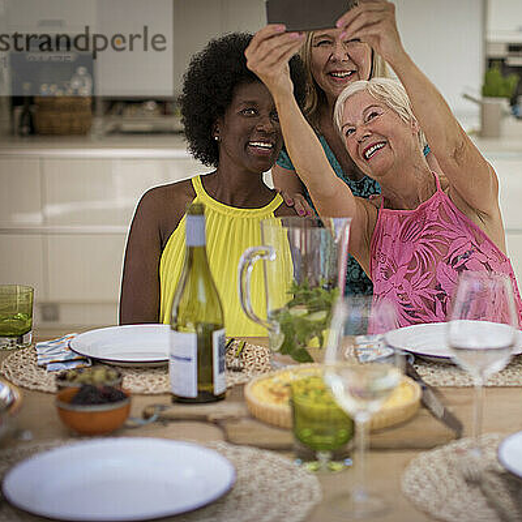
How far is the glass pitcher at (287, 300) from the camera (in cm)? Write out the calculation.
Opposite edges: (294, 217), (294, 364)
Real span ~ 19.6 cm
Span in the image = 364 - 217 = 147 px
Focal length ~ 820 px
Depth = focal length * real span / span in the image = 820 * 19.6 / 147 = 109.3 cm
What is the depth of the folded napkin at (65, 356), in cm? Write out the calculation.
Opposite edges: (38, 366), (85, 357)
Real span ~ 7.2 cm
Span in the image = sqrt((85 - 38)**2 + (366 - 357)**2) = 48 px
Depth = focal length * real span / span in the image = 820 * 7.2 / 48 = 123.0 cm
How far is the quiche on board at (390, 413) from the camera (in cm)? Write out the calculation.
Opposite edges: (243, 395), (420, 400)
Real span ~ 21.6 cm
Span in the image = sqrt((420 - 243)**2 + (400 - 395)**2) = 177 px
Depth = focal length * real span / span in the image = 820 * 21.6 / 177 = 100.1 cm
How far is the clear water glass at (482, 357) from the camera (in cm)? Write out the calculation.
Opposite edges: (506, 276), (470, 457)
Real span ~ 19.9 cm
Span in the image = sqrt((506 - 470)**2 + (457 - 276)**2) = 185 px
Depth = focal length * real span / span in the image = 820 * 19.9 / 185 = 88.2 cm
